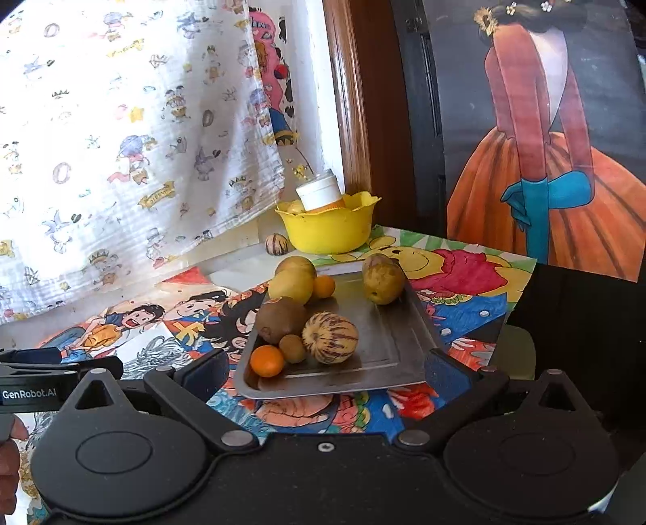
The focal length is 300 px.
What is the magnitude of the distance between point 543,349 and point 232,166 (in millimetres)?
920

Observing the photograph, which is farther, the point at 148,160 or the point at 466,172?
the point at 466,172

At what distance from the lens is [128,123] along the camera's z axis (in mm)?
357

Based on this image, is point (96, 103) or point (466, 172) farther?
point (466, 172)

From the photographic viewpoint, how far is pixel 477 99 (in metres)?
0.605

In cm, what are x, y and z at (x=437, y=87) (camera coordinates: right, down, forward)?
(30.2, -51.5, 65.6)

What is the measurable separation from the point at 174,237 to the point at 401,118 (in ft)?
2.118

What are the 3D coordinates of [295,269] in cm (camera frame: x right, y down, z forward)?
(-4.1, -1.2, 41.1)

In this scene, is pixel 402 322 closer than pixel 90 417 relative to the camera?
No

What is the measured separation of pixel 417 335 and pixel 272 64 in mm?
646

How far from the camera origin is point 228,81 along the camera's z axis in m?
0.496

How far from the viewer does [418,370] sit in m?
0.262

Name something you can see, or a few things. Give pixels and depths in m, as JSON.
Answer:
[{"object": "yellow bowl", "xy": [329, 228], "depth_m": 0.541}, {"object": "brown kiwi", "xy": [282, 319], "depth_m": 0.317}, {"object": "metal tray", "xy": [388, 343], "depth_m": 0.311}, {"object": "striped melon", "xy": [330, 337], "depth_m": 0.271}, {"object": "pear", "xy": [382, 280], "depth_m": 0.364}]

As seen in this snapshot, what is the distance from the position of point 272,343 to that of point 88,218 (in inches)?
13.60

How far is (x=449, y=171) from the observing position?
29.18 inches

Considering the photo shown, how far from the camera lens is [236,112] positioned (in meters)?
0.524

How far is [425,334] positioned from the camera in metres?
0.298

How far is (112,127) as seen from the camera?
1.119 feet
